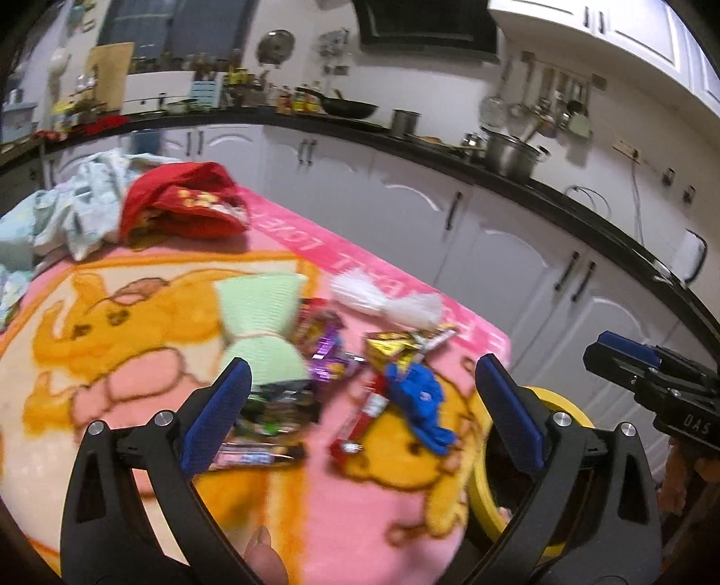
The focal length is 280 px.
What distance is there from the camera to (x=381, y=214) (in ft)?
3.32

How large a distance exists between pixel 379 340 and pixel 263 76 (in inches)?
85.36

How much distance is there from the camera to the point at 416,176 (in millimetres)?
864

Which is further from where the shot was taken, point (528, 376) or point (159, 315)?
point (528, 376)

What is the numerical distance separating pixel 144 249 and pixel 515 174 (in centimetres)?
117.2

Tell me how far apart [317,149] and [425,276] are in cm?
73.9

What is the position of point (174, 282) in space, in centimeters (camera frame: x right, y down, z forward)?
(-23.8, -0.5, 29.8)

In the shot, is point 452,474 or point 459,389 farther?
point 459,389

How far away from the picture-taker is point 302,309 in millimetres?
269

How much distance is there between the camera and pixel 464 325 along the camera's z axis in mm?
374

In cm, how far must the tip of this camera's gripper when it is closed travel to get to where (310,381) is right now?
7.9

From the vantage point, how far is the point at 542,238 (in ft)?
2.12

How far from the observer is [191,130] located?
1.05 m

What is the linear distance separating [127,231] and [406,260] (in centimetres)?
86.3

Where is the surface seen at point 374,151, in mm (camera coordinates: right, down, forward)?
(55, -499, 944)

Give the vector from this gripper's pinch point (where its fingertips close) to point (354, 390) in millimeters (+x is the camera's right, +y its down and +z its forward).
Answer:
(-5, 62, 115)

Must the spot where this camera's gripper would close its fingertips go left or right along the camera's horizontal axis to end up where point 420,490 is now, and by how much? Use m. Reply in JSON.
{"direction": "right", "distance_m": 0.048}

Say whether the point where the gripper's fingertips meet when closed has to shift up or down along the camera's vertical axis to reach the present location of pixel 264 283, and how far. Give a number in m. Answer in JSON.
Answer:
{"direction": "up", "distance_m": 0.037}

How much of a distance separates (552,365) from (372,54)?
1.93m

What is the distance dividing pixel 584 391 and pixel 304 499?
92.4 centimetres

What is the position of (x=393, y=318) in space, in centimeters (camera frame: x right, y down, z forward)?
(3.8, 3.6, 30.7)

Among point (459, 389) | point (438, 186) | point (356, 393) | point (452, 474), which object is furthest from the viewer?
point (438, 186)

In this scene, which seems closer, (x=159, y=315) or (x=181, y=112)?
(x=159, y=315)

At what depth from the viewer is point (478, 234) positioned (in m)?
0.78

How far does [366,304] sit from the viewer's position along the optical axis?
0.33m

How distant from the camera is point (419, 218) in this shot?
2.974ft

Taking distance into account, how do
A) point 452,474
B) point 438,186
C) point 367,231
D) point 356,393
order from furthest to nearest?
point 367,231
point 438,186
point 356,393
point 452,474
